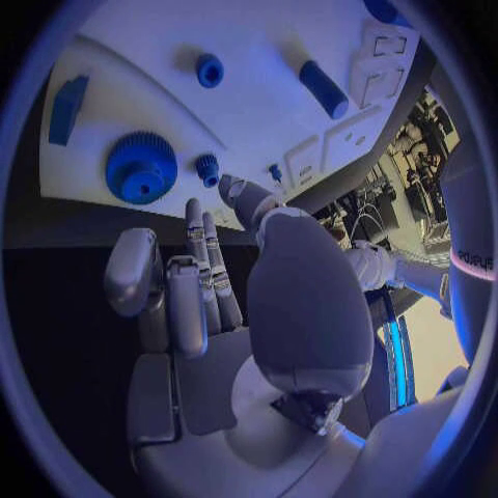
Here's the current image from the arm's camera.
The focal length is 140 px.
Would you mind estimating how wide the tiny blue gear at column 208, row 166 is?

0.019 meters

